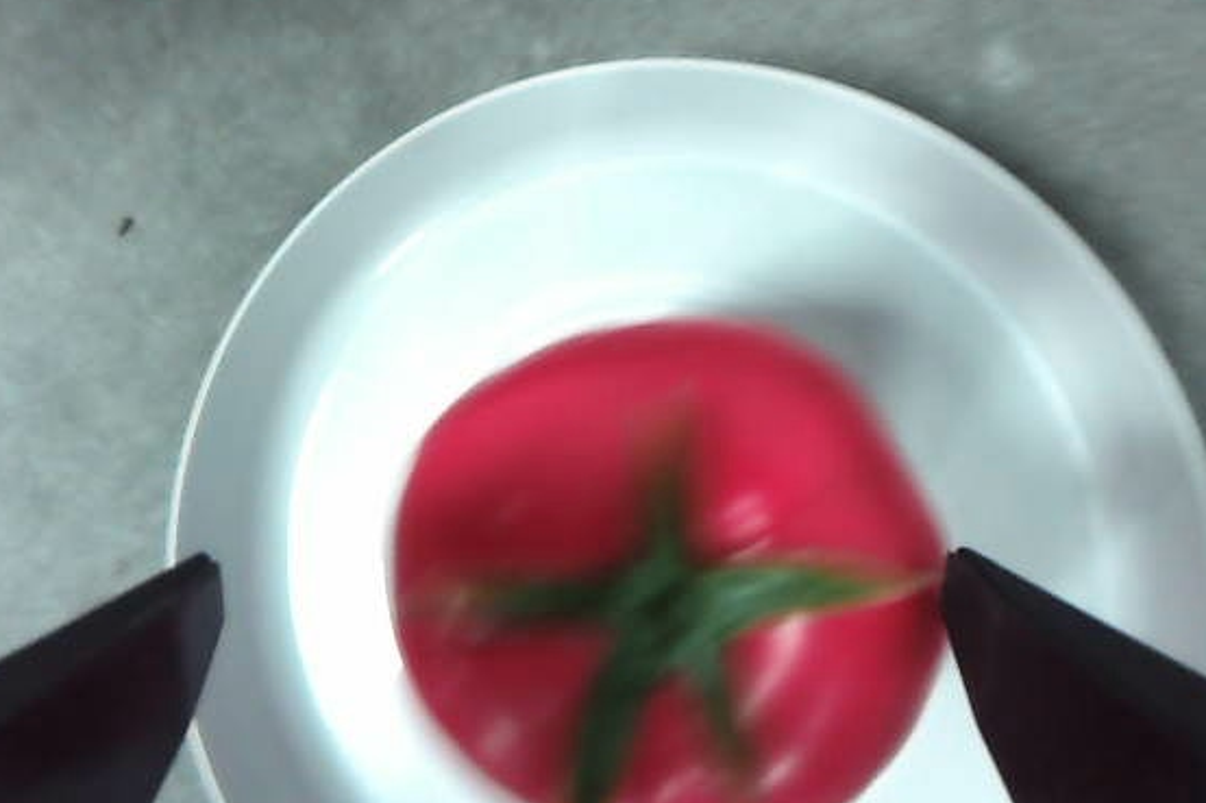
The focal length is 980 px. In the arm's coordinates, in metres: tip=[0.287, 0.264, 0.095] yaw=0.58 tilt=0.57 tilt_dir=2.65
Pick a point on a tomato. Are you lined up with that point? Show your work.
Tomato: pixel (667, 577)
Spot straight below the gripper: (595, 580)
Offset right in the picture ~ 0.009 m
Offset up in the picture ~ 0.000 m
Picture right, in the arm's axes = (cos(yaw), sin(yaw)) = (cos(0.58), sin(0.58)) = (0.836, 0.548)
Picture up, in the arm's axes = (-sin(yaw), cos(yaw)) = (-0.548, 0.836)
Move = offset right * picture right + offset up * picture up = 0.009 * (0.836, 0.548) + 0.000 * (-0.548, 0.836) = (0.008, 0.005) m
Goal = tip + move = (0.287, 0.264) + (0.008, 0.005) = (0.295, 0.269) m
Length of the move = sqrt(0.008**2 + 0.005**2) = 0.009 m
Lined up (within 0.02 m)? 0.009 < 0.02, so yes
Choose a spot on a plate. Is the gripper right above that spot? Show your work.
Plate: pixel (412, 262)
Spot straight below the gripper: (595, 580)
Offset right in the picture ~ -0.055 m
Offset up in the picture ~ 0.055 m
Picture right, in the arm's axes = (cos(yaw), sin(yaw)) = (cos(0.58), sin(0.58)) = (0.836, 0.548)
Picture up, in the arm's axes = (-sin(yaw), cos(yaw)) = (-0.548, 0.836)
Move = offset right * picture right + offset up * picture up = -0.055 * (0.836, 0.548) + 0.055 * (-0.548, 0.836) = (-0.076, 0.016) m
Goal = tip + move = (0.287, 0.264) + (-0.076, 0.016) = (0.211, 0.280) m
Length of the move = sqrt((-0.076)**2 + 0.016**2) = 0.078 m
Lined up (within 0.02 m)? 0.078 >= 0.02, so no
